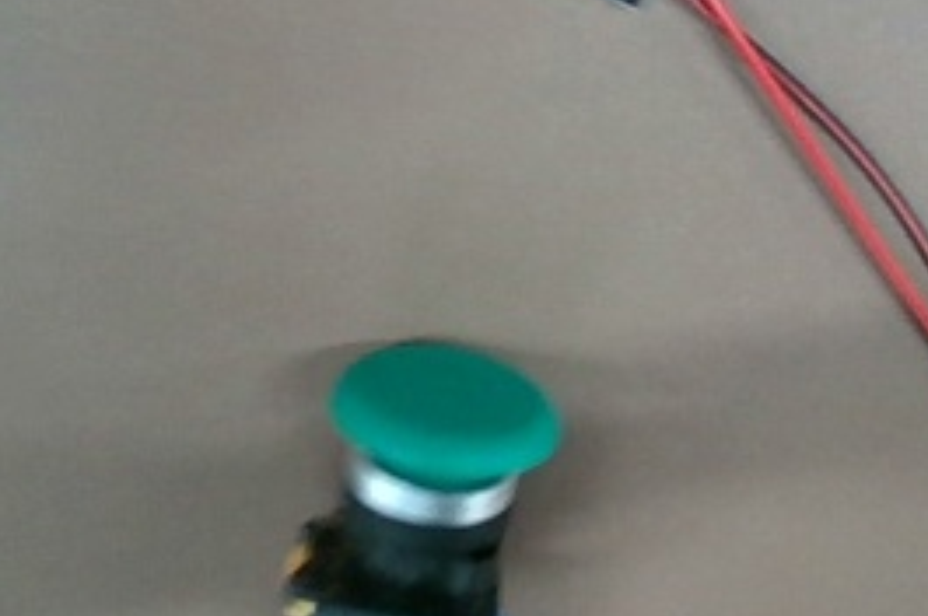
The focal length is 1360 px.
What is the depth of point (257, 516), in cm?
25.3
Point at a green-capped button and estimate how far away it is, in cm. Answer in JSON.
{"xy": [435, 414], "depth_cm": 22.4}
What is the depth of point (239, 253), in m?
0.240
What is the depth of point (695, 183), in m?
0.239
